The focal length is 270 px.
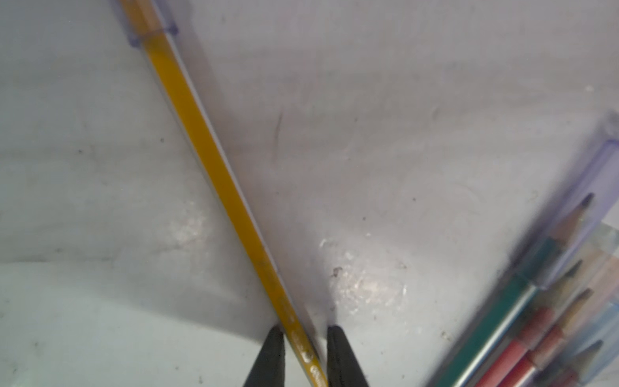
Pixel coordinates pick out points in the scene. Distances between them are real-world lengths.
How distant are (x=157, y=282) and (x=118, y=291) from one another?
12 millimetres

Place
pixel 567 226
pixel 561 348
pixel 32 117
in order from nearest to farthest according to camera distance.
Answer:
1. pixel 32 117
2. pixel 567 226
3. pixel 561 348

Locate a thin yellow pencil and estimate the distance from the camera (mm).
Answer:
(200, 121), 60 mm

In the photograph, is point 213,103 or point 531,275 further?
point 531,275

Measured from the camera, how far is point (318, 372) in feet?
0.31

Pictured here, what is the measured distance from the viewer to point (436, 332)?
9.6 cm

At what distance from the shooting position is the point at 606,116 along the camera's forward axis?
0.228ft

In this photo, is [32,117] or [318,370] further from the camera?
[318,370]

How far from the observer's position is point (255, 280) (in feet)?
0.27

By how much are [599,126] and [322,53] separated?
0.251ft

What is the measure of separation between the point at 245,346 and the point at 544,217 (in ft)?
0.34

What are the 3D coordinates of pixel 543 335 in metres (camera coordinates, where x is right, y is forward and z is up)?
(0.087, 0.099, -0.049)

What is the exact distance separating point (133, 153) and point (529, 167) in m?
0.10

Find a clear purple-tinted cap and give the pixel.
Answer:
(149, 6)

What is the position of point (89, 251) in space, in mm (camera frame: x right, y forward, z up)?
(-60, 73, -15)

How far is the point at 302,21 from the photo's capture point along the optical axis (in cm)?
5.6

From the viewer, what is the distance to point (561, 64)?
0.06 metres

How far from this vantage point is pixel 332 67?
0.197ft

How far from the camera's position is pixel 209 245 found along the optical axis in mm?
75
